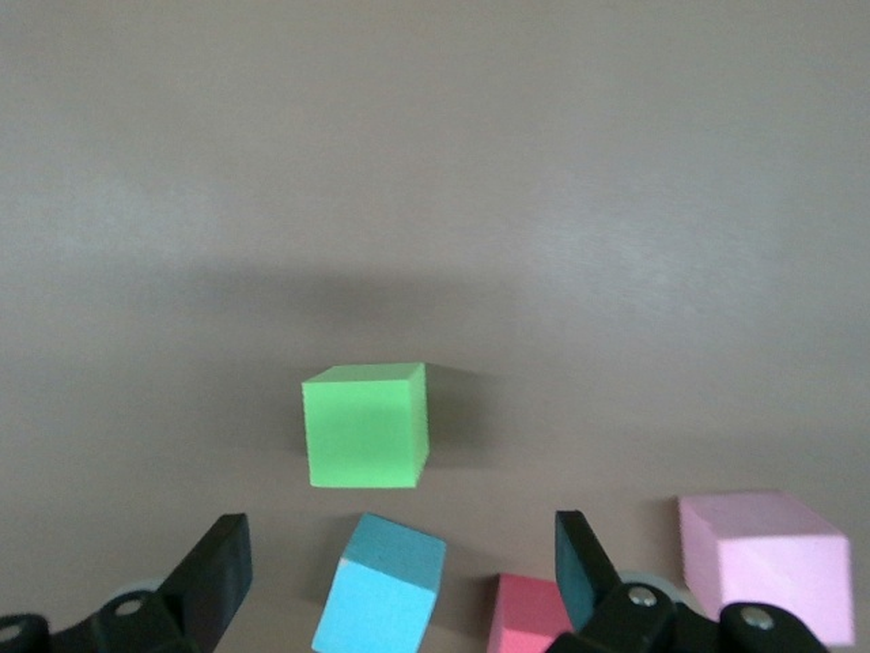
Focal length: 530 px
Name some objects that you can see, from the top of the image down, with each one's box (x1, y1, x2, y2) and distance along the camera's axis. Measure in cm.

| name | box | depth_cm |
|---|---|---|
| green cube | [302, 363, 428, 488] | 28.5 |
| pink cube | [680, 491, 855, 646] | 27.1 |
| blue cube | [313, 514, 446, 653] | 29.7 |
| pink cube | [487, 574, 572, 653] | 30.9 |

